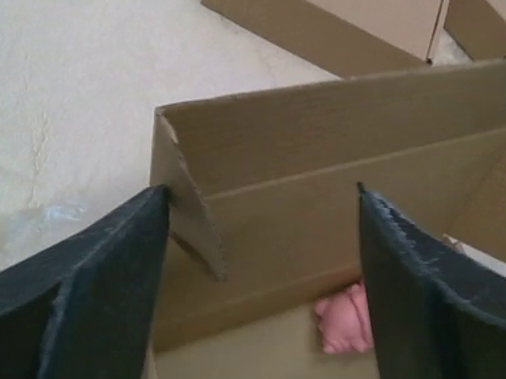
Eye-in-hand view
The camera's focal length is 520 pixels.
How much further along its pointing direction must the tool tip go to reach the level of the pink toy?
A) 17 mm B) 30 mm
B
Distance, please: fingertips to the paper box at pixel x=263, y=168.
A) 51 mm B) 79 mm C) 33 mm D) 21 mm
D
Which way is the pink toy from the gripper, left or right?
A) right B) left
A
